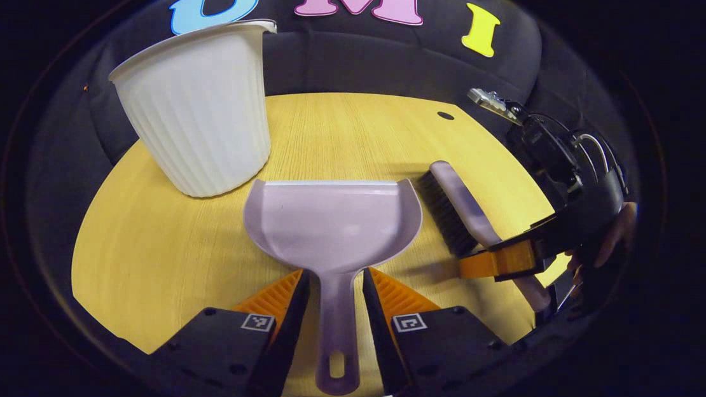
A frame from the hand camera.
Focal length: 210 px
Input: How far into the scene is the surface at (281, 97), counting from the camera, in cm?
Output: Roughly 47.2 centimetres from the viewpoint.
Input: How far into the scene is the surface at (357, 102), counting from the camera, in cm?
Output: Roughly 47.3 centimetres from the viewpoint.
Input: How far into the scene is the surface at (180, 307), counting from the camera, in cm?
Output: Roughly 12.6 centimetres from the viewpoint.
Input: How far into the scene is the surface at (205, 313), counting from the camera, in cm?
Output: Roughly 6.3 centimetres from the viewpoint.
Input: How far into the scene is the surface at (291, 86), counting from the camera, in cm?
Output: Roughly 46.4 centimetres from the viewpoint.
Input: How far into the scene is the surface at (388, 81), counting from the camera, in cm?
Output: Roughly 50.2 centimetres from the viewpoint.
